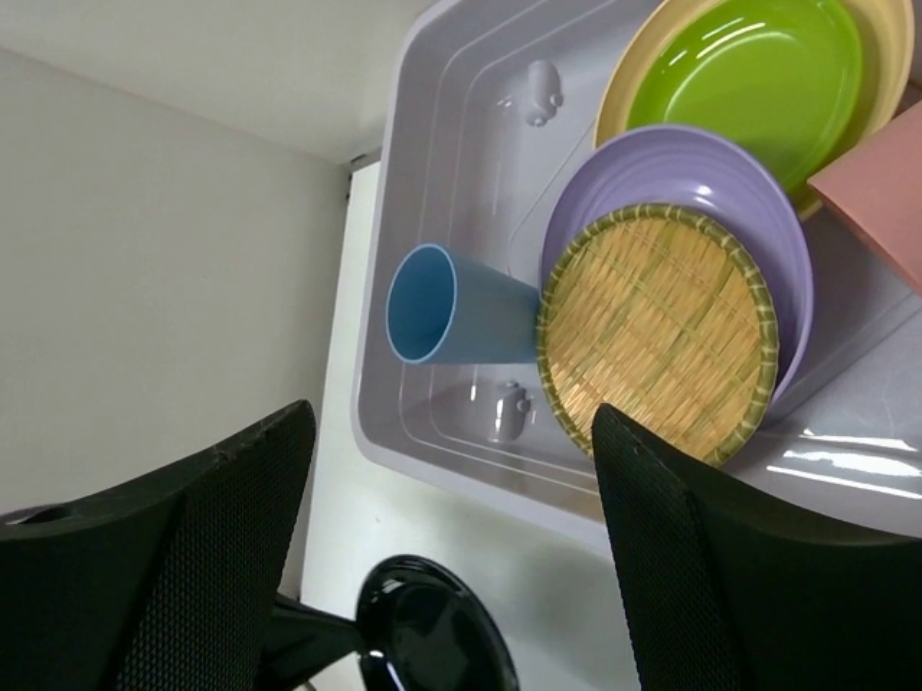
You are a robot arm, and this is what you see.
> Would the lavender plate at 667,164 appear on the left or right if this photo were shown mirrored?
left
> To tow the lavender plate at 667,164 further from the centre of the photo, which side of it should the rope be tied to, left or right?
right
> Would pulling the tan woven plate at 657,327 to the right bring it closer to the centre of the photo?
no
